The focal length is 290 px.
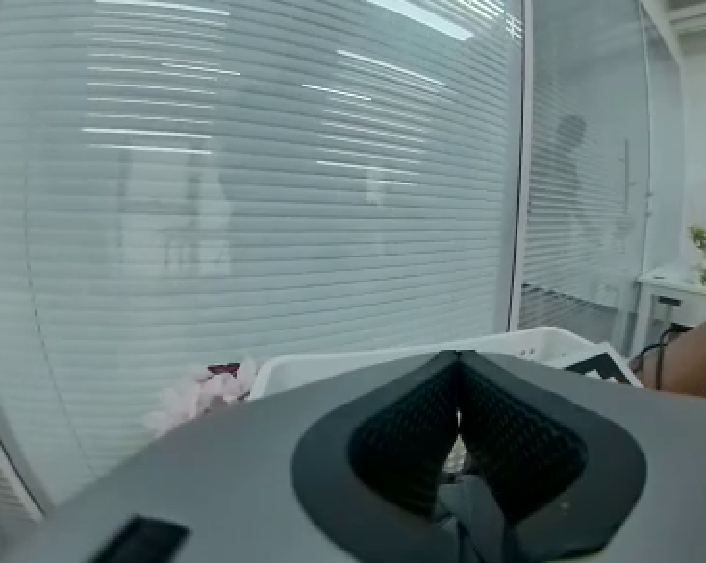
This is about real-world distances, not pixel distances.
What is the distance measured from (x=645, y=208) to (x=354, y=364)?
153.7 cm

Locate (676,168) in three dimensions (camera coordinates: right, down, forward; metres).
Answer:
(2.014, -0.620, 0.989)

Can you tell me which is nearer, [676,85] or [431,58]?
[431,58]

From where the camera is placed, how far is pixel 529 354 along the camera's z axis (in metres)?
0.349

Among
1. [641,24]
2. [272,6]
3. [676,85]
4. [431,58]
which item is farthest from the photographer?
[676,85]

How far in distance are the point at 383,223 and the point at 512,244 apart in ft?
1.155

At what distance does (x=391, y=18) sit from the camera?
1.294 ft

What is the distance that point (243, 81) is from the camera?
37.7cm

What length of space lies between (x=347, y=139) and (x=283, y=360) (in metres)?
0.345

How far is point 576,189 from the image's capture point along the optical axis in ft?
2.187

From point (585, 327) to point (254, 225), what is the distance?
1.116 meters

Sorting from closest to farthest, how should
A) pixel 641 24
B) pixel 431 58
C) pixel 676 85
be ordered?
pixel 431 58, pixel 641 24, pixel 676 85

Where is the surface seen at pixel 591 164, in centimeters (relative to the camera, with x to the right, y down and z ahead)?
(76.0, -35.8, 66.9)

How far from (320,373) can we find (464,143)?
498 mm

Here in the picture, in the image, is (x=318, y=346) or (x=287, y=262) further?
(x=318, y=346)

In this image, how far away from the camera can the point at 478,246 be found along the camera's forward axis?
0.603 metres

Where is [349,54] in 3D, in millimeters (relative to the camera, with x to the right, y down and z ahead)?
(-32, -371, 403)

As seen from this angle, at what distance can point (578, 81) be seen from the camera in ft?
1.847

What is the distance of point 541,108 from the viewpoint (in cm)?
54.5

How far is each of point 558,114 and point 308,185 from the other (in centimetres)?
70.8

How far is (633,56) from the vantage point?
0.633 meters

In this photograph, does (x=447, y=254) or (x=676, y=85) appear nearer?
(x=447, y=254)

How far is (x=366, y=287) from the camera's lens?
0.547 m
